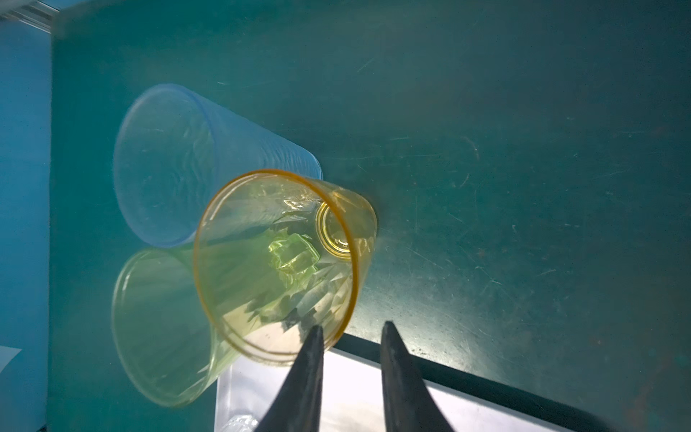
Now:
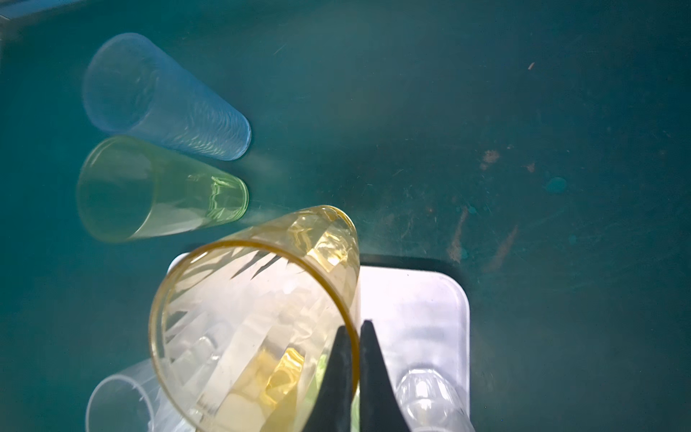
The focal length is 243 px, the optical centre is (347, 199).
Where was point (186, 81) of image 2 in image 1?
[255, 148]
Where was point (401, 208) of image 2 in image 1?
[549, 329]
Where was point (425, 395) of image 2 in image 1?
out of view
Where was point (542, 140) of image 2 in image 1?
out of view
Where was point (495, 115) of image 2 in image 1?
out of view
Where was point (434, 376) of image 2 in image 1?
out of view
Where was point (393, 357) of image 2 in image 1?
out of view
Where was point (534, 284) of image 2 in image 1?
out of view
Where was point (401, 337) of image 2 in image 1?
out of view
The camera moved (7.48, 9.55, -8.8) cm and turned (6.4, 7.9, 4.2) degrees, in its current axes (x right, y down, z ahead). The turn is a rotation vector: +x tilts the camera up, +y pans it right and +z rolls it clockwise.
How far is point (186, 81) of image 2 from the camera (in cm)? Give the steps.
Same point in image 1: (255, 148)
Lens distortion: small, but non-square pixels can throw off triangulation
Depth ≈ 22.8 cm
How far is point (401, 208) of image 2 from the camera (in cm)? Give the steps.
Same point in image 1: (549, 329)
Lens distortion: small, but non-square pixels can throw off triangulation
Depth ≈ 28.6 cm
